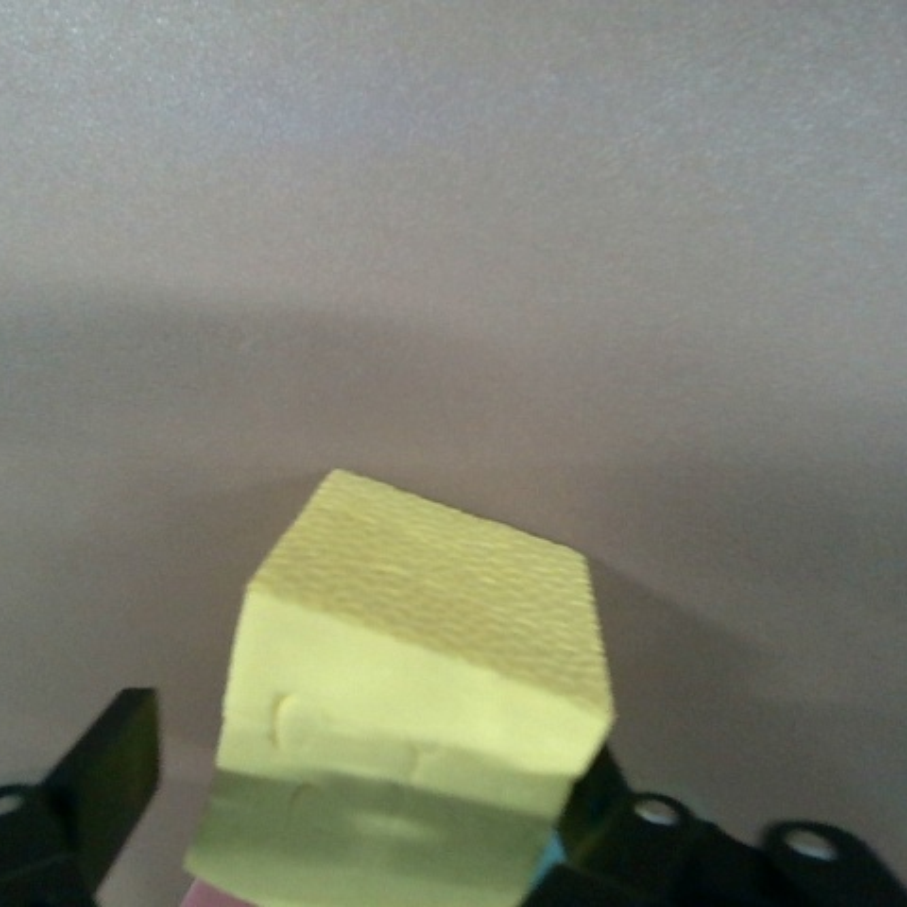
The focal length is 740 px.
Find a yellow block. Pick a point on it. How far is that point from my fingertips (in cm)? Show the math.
Where the fingertips would meet: at (353, 738), depth ≈ 16.4 cm
Yellow block: at (420, 694), depth ≈ 11.2 cm
Forward = object depth − fingertip depth = 11.2 − 16.4 = -5.2 cm
Right of the fingertips ≈ 1.4 cm
Down from the fingertips ≈ -2.7 cm
Straight-line distance = √(forward² + right² + down²) = √((-5.2)² + 1.4² + (-2.7)²) = 6.0 cm
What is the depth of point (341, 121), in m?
0.14
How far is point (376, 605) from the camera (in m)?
0.12
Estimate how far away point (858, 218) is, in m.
0.14
